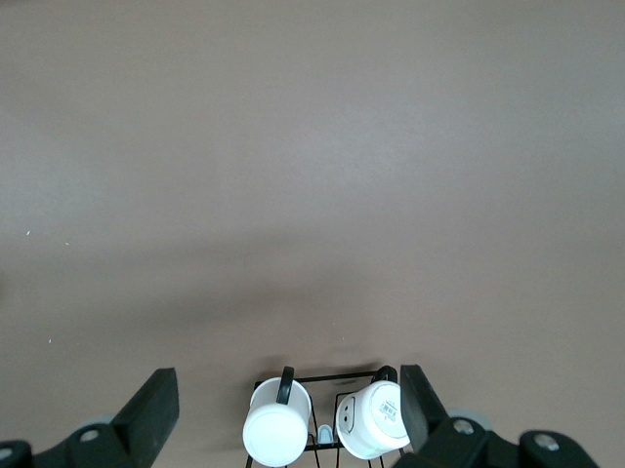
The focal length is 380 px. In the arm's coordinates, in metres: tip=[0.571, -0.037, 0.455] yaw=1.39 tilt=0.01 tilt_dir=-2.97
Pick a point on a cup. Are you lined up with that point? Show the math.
Cup: at (276, 423)
Spot straight below the gripper: (306, 242)
Offset right in the picture: about -0.039 m
Offset up in the picture: about -0.216 m
Picture right, in the arm's axes = (cos(yaw), sin(yaw)) = (cos(1.39), sin(1.39)) = (0.180, 0.984)
Picture up, in the arm's axes = (-sin(yaw), cos(yaw)) = (-0.984, 0.180)
Move = offset right * picture right + offset up * picture up = -0.039 * (0.180, 0.984) + (-0.216) * (-0.984, 0.180) = (0.206, -0.077) m
Goal = tip + move = (0.571, -0.037) + (0.206, -0.077) = (0.777, -0.114) m
Length of the move = sqrt(0.206^2 + (-0.077)^2) = 0.220 m
Lined up (within 0.02 m)? 0.220 >= 0.02, so no
